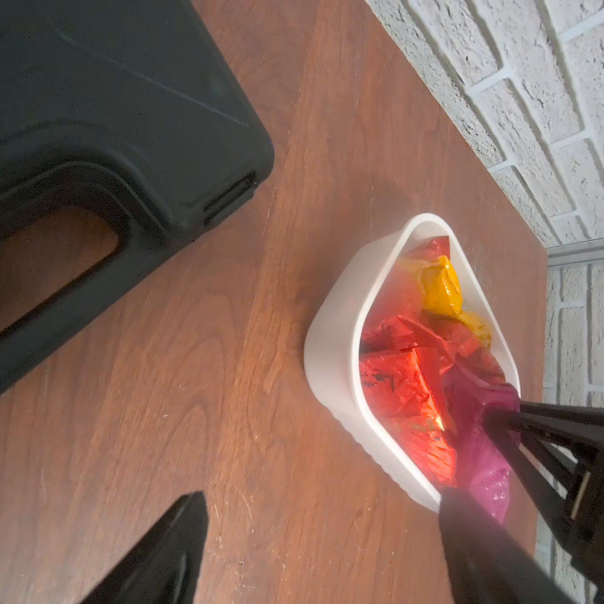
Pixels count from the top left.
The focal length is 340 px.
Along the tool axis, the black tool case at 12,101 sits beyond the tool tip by 5.6 cm.
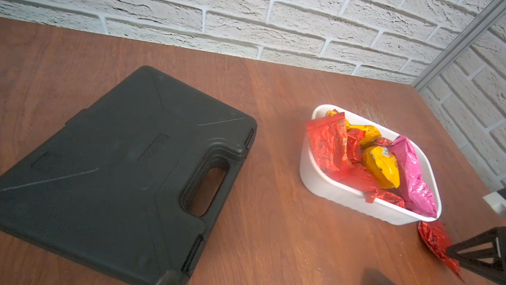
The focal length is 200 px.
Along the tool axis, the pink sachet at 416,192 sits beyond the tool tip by 18.3 cm.
